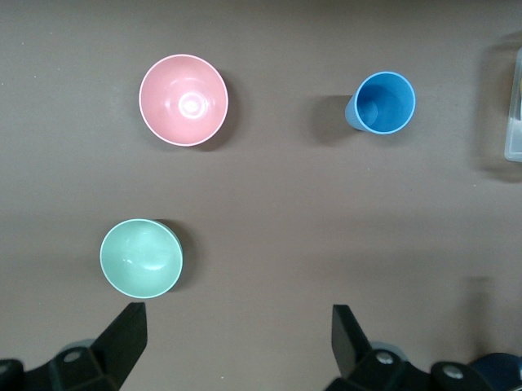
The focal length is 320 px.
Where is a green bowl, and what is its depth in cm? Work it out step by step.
Location: (140, 252)
Edge pixels: (100, 259), (182, 259)
Span in pixels = 182 - 100 = 82 px
True span: about 13.2 cm
Distance = focal length * true span / span in pixels = 320 * 13.2 / 82 = 51.5 cm
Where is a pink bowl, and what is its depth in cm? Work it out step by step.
Location: (183, 97)
Edge pixels: (169, 141), (197, 57)
Span in pixels = sqrt((197 - 169)^2 + (141 - 57)^2) = 89 px
True span: about 13.4 cm
Distance = focal length * true span / span in pixels = 320 * 13.4 / 89 = 48.2 cm
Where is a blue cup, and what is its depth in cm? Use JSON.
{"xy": [381, 107], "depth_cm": 50.8}
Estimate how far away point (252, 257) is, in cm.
56.4
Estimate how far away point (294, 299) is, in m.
0.574
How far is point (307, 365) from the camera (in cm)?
59.2
